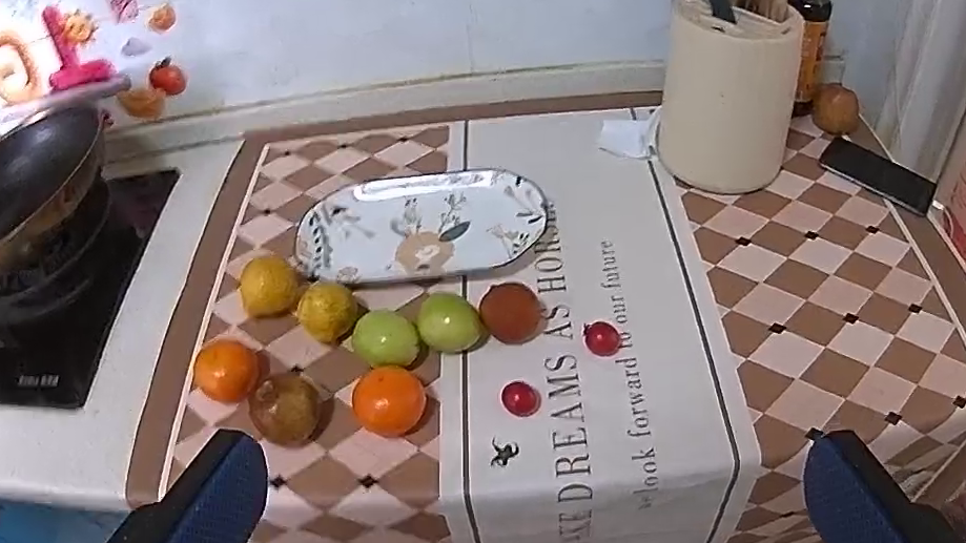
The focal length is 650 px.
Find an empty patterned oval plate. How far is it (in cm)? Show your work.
Pixel: (429, 225)
Endpoints: (297, 239), (551, 216)
Span in pixels = sqrt((551 - 297)**2 + (239 - 216)**2) = 255 px
Physical span ~ 28.6 cm
Depth = focal length * physical span / span in pixels = 650 * 28.6 / 255 = 72.9 cm
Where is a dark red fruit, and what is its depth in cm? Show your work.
Pixel: (510, 313)
Endpoints: (493, 286), (531, 338)
Span in pixels = sqrt((531 - 493)**2 + (338 - 286)**2) = 64 px
Physical span ~ 6.0 cm
Depth = focal length * physical span / span in pixels = 650 * 6.0 / 64 = 60.9 cm
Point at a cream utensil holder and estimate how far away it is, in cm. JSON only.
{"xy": [727, 92], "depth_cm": 65.4}
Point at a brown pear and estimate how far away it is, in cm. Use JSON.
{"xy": [286, 409], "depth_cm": 51.3}
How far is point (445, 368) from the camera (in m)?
0.596
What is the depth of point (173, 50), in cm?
78.4
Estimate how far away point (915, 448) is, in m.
0.540
